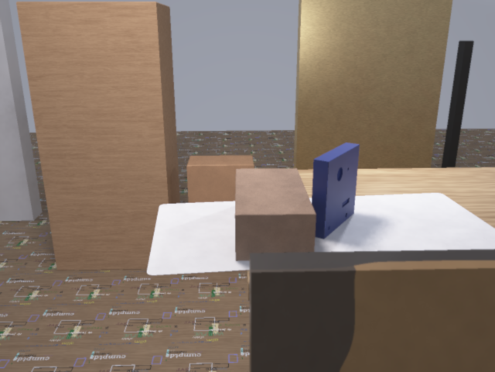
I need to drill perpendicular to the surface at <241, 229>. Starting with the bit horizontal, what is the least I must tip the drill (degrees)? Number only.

0

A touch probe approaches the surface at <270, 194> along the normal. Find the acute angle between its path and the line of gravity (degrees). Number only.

0

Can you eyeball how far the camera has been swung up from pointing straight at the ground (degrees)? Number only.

71

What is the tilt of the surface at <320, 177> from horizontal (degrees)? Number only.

90

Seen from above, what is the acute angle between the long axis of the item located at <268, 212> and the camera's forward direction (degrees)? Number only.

1

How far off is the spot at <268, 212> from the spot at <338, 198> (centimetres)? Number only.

16.0

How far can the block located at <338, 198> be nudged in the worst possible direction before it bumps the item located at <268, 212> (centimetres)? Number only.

0.7

